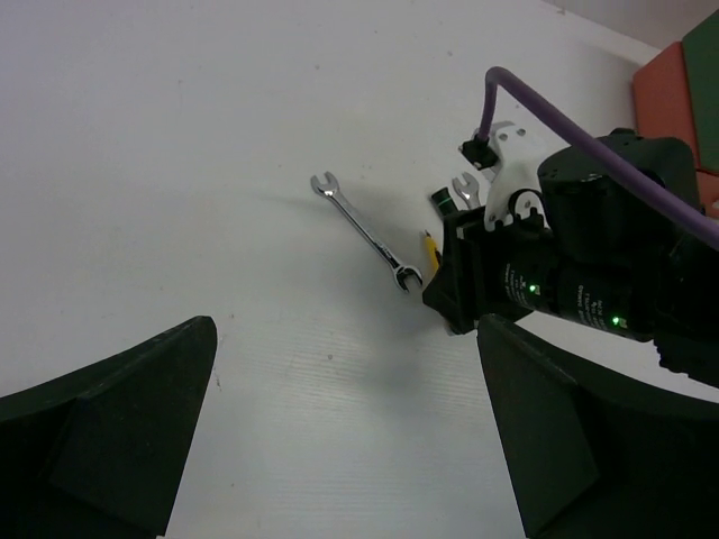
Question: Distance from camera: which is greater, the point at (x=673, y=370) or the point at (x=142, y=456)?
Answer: the point at (x=673, y=370)

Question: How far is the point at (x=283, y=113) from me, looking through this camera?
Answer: 43 cm

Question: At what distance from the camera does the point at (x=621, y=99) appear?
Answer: 61 cm

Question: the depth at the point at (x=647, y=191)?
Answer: 19 cm

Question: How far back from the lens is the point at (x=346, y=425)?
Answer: 37 cm

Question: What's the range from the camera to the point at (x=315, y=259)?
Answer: 40 cm

